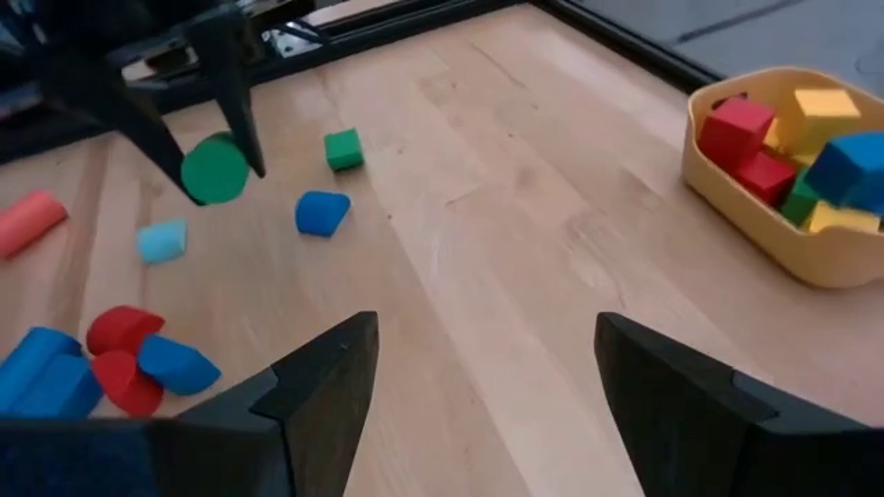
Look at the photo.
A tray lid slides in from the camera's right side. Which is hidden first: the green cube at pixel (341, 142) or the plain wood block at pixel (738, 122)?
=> The plain wood block
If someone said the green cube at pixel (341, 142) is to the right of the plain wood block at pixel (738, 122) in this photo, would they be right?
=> No
